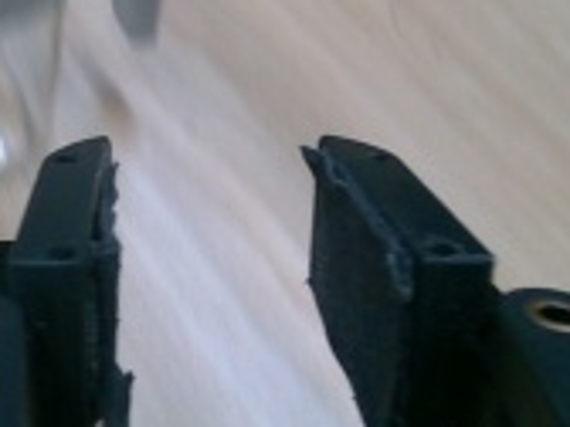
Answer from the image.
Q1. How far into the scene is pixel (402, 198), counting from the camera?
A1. Close to 86 mm.

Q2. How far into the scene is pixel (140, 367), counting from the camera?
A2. Close to 202 mm.

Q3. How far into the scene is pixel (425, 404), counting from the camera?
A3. Close to 79 mm.

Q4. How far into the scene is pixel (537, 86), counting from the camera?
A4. Close to 325 mm.

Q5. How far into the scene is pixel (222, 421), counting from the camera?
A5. Close to 203 mm.

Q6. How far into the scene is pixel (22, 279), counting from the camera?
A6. Close to 70 mm.

